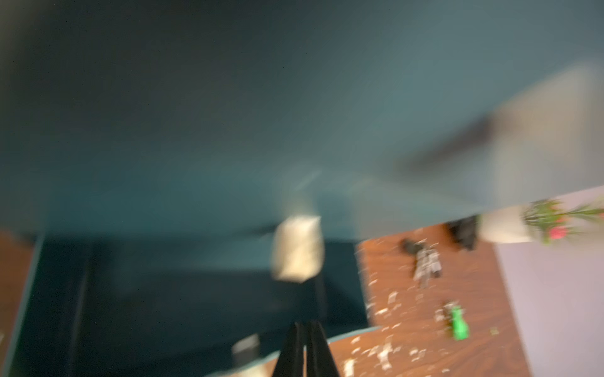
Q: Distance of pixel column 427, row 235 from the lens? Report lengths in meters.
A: Maybe 0.369 m.
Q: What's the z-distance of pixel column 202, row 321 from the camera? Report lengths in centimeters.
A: Estimated at 15.1 cm.
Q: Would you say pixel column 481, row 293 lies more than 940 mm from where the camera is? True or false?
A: false
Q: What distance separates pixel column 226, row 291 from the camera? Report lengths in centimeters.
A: Maybe 16.4 cm.
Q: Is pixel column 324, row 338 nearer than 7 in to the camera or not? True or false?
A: true
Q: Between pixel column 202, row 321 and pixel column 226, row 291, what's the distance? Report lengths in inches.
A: I'd say 0.9 in.
